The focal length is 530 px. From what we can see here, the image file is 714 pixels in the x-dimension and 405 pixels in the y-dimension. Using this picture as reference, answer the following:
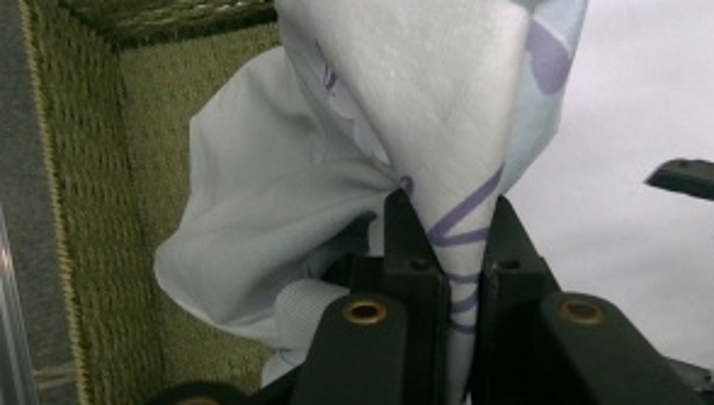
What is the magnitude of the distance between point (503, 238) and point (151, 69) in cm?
42.0

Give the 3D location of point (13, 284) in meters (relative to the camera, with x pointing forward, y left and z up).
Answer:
(1.116, 0.704, -0.170)

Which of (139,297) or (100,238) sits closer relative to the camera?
(100,238)

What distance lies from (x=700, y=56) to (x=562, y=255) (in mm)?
207

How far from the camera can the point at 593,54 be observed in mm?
429

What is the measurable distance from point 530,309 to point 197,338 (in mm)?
392

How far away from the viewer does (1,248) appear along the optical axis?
3.668 ft

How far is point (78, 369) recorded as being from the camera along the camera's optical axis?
31.8cm

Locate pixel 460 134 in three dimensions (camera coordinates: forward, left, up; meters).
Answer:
(0.083, -0.016, 0.011)

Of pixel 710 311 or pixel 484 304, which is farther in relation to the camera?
pixel 710 311

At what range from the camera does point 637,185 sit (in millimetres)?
421

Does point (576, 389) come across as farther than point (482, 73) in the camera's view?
No

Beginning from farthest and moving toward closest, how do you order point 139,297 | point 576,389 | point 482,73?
point 139,297, point 482,73, point 576,389

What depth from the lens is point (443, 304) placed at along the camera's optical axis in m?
0.082

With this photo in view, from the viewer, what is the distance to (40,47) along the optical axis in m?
0.342

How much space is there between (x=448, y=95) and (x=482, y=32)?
1.1 centimetres

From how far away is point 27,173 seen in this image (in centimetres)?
116.1

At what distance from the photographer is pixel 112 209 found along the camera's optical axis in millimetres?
394

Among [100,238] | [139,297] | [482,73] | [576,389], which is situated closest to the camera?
[576,389]

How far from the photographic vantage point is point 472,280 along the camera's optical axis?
3.32 inches

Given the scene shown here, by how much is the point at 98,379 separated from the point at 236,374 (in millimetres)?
115

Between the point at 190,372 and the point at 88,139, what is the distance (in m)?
0.194

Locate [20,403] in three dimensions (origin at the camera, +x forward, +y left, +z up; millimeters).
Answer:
(1086, 670, -403)
